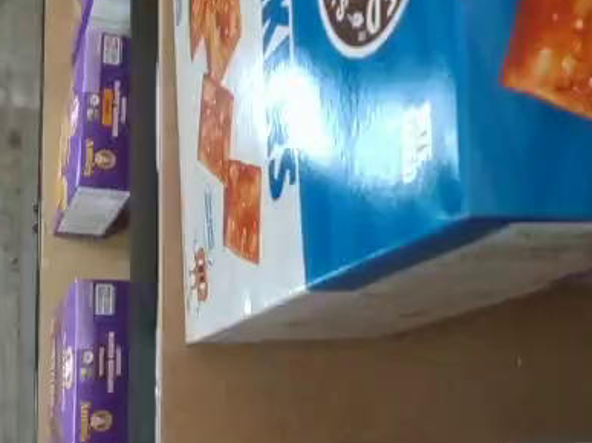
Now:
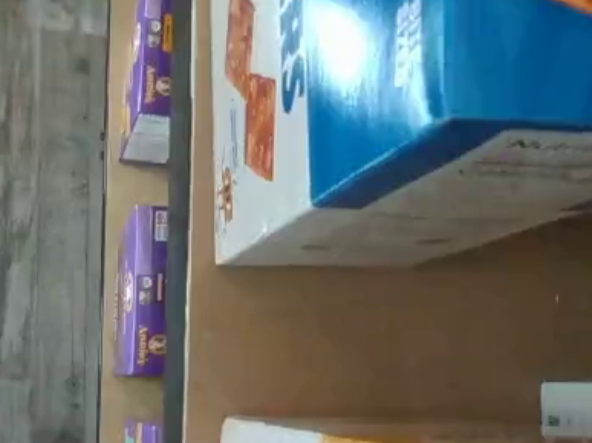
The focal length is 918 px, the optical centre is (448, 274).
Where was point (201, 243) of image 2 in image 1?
[172, 323]
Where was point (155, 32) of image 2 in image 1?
[94, 106]
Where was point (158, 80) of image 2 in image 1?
[97, 153]
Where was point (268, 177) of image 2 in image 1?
[253, 261]
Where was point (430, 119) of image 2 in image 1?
[444, 216]
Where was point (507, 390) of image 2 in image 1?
out of view
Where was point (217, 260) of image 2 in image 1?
[188, 339]
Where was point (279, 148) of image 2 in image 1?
[266, 233]
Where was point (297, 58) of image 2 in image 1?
[286, 149]
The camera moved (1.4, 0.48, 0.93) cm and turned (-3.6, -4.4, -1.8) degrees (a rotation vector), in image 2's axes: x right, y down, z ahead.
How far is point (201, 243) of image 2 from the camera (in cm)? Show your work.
Match in image 1: (172, 323)
Lens distortion: small
With the camera's turn undone = (172, 323) rotated by (3.6, 4.4, 1.8) degrees = (247, 257)
Parallax in x = 247 - 201 = 46 px
Pixels from centre = 247 - 448 = -201 px
Depth = (focal length * move right - pixels from centre * move ahead) / parallax = (918 * 1.4 - (-201) * 0.93) / 46 = (1285.2 - (-186.93)) / 46 = 1472.13 / 46 = 32.0 cm
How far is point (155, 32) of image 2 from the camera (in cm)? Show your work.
Match in image 1: (94, 106)
Lens distortion: small
With the camera's turn undone = (94, 106) rotated by (3.6, 4.4, 1.8) degrees = (175, 41)
Parallax in x = 175 - 155 = 20 px
Pixels from centre = 175 - 448 = -273 px
Depth = (focal length * move right - pixels from centre * move ahead) / parallax = (918 * 1.4 - (-273) * 0.93) / 20 = (1285.2 - (-253.89)) / 20 = 1539.09 / 20 = 77.0 cm
